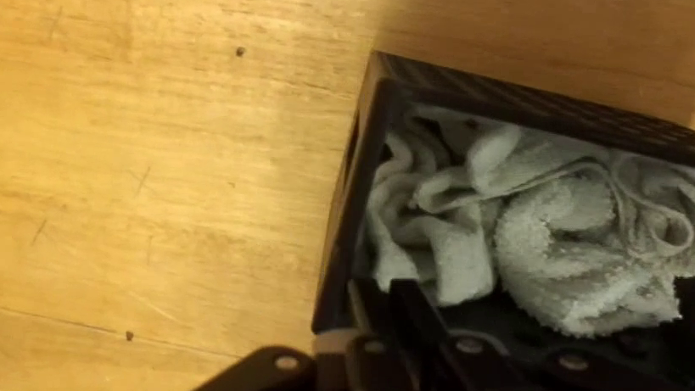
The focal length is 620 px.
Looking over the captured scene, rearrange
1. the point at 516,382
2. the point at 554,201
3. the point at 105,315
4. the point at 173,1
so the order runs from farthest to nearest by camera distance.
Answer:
the point at 105,315
the point at 173,1
the point at 554,201
the point at 516,382

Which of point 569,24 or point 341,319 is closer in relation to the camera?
point 341,319

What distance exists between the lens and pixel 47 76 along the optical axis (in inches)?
11.79

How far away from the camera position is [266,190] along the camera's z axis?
313mm

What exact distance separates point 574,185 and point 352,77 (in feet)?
0.38

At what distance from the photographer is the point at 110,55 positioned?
296 mm

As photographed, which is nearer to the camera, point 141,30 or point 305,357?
point 305,357

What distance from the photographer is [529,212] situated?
0.747 ft

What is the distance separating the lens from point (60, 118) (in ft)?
1.00

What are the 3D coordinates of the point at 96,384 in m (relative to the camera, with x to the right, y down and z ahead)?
(-0.149, 0.112, 0.349)

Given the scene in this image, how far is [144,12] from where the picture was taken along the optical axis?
0.29 metres

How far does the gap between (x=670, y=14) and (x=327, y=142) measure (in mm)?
154

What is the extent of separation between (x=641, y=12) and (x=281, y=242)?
191 millimetres

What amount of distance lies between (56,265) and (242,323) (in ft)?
0.36

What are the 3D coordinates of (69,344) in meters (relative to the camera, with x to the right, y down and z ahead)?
(-0.162, 0.087, 0.342)

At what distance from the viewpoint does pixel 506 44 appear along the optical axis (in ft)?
0.96

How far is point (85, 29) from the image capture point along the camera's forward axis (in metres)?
0.29

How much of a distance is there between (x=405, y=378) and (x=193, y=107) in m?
0.22

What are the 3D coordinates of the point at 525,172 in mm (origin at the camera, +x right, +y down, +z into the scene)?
(61, -7, 224)

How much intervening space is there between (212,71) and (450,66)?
0.363ft

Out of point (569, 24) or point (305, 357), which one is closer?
point (305, 357)

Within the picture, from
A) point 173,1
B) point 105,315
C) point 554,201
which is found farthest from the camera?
point 105,315

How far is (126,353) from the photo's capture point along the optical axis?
342 mm
